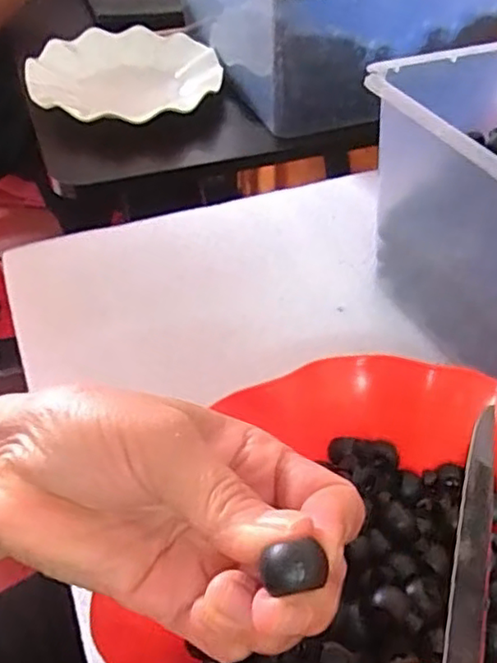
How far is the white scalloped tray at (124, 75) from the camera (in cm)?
63.2
